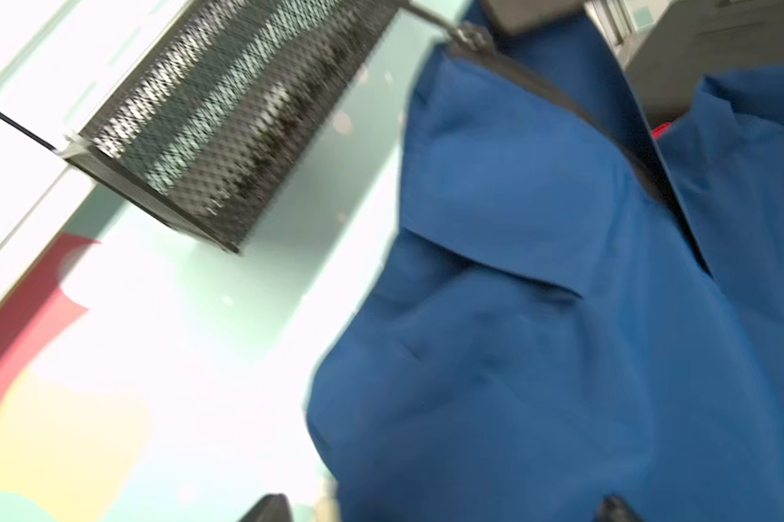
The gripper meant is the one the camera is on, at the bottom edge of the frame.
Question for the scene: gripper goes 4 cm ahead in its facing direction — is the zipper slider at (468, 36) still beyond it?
Yes
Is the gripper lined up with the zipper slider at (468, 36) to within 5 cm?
No
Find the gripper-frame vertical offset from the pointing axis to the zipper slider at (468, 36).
9.4 cm up
